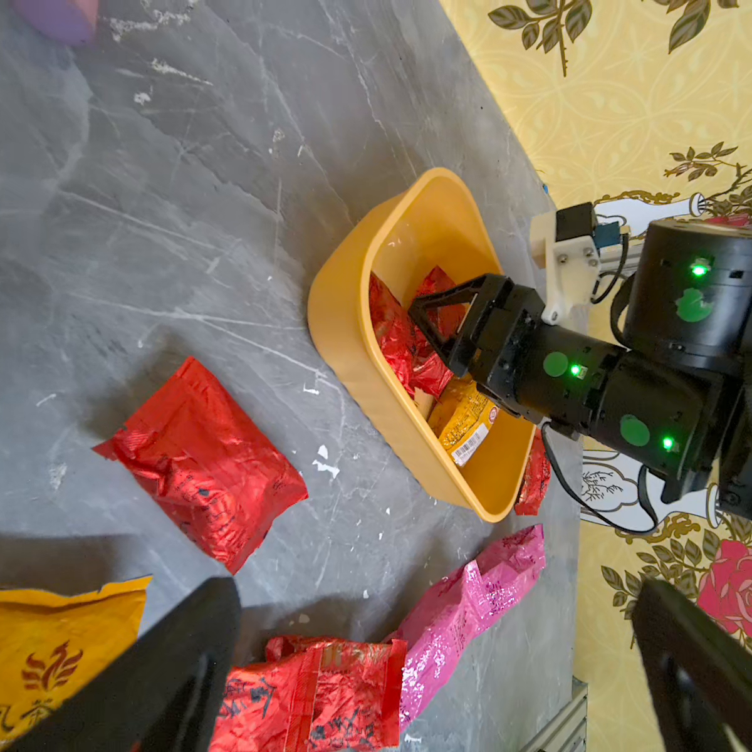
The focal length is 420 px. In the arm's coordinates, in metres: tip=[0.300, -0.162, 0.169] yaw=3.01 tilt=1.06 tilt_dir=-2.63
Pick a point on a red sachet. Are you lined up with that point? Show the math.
Red sachet: at (190, 445)
Going straight down, the gripper lands at: (127, 503)
Error right in the image: about 0.013 m
Error up in the image: about 0.025 m
Image right, in the arm's axes = (cos(yaw), sin(yaw)) = (cos(3.01), sin(3.01)) = (-0.991, 0.131)
Image up, in the arm's axes = (-sin(yaw), cos(yaw)) = (-0.131, -0.991)
Move = error right * image right + error up * image up = 0.013 * (-0.991, 0.131) + 0.025 * (-0.131, -0.991) = (-0.016, -0.023) m
Goal = tip + move = (0.300, -0.162) + (-0.016, -0.023) = (0.284, -0.185) m
Distance to move = sqrt((-0.016)^2 + (-0.023)^2) = 0.028 m
Lined up (within 0.02 m)? 0.028 >= 0.02, so no
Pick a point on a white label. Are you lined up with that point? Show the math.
White label: at (478, 434)
Going straight down, the gripper lands at: (127, 503)
Error right in the image: about 0.257 m
Error up in the image: about 0.015 m
Image right, in the arm's axes = (cos(yaw), sin(yaw)) = (cos(3.01), sin(3.01)) = (-0.991, 0.131)
Image up, in the arm's axes = (-sin(yaw), cos(yaw)) = (-0.131, -0.991)
Move = error right * image right + error up * image up = 0.257 * (-0.991, 0.131) + 0.015 * (-0.131, -0.991) = (-0.257, 0.019) m
Goal = tip + move = (0.300, -0.162) + (-0.257, 0.019) = (0.043, -0.143) m
Distance to move = sqrt((-0.257)^2 + 0.019^2) = 0.258 m
Lined up (within 0.02 m)? 0.258 >= 0.02, so no
